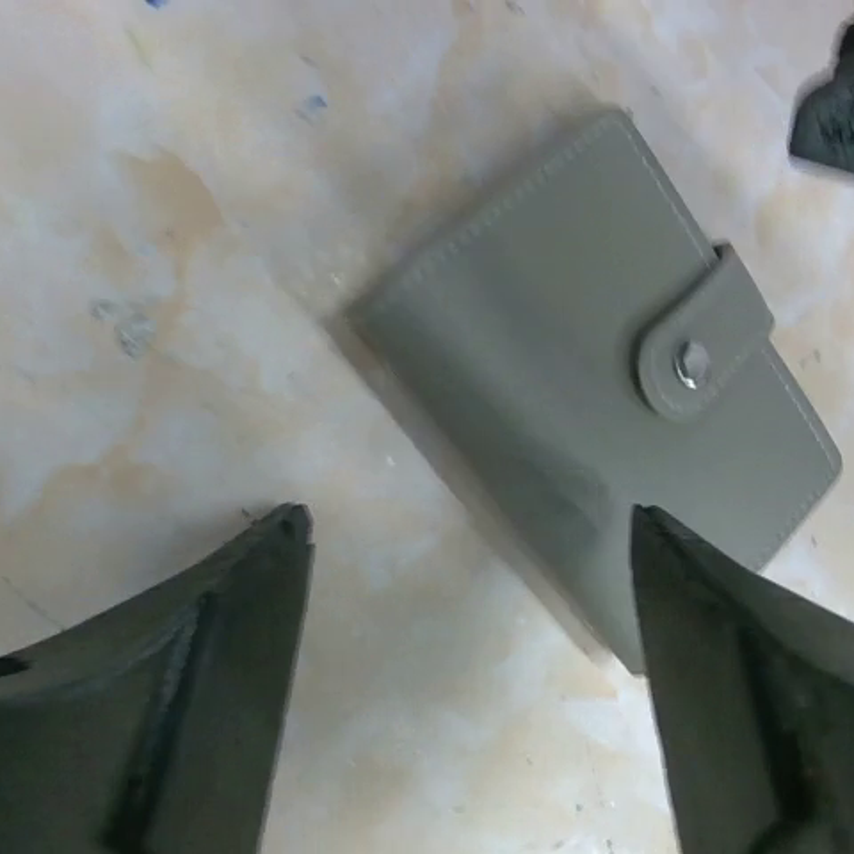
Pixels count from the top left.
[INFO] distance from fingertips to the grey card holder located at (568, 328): 4.6 centimetres.
